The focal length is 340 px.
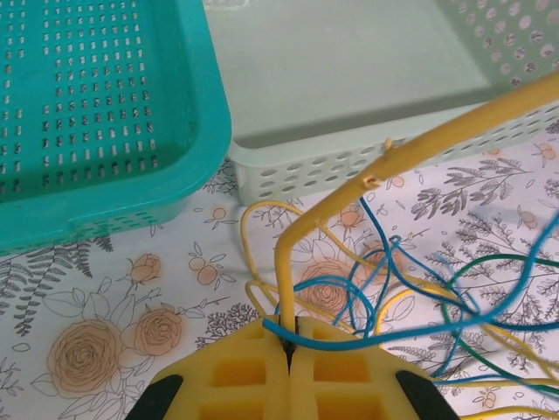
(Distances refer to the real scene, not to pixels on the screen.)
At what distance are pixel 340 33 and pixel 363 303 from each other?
23.7 cm

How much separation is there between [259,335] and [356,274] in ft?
0.499

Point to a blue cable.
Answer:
[400,334]

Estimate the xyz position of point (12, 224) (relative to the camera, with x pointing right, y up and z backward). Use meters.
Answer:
(-0.091, -0.005, -0.113)

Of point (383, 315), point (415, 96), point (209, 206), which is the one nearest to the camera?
point (383, 315)

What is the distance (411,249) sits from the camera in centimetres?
23.2

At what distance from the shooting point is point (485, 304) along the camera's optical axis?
22.1 cm

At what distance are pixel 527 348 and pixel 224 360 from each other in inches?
8.86

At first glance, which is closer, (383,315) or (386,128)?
(386,128)

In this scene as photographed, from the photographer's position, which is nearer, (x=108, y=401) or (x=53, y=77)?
(x=108, y=401)

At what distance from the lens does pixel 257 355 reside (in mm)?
71

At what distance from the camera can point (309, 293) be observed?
0.706 ft

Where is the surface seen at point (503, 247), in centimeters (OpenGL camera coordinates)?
(15.6, -2.6, -23.8)

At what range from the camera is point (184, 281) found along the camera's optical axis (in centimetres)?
21.2

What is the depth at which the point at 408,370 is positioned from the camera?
63mm

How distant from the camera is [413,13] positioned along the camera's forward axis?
324 mm

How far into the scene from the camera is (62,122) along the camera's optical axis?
0.247m

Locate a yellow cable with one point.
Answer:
(419, 144)

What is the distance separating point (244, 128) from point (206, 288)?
0.398 feet
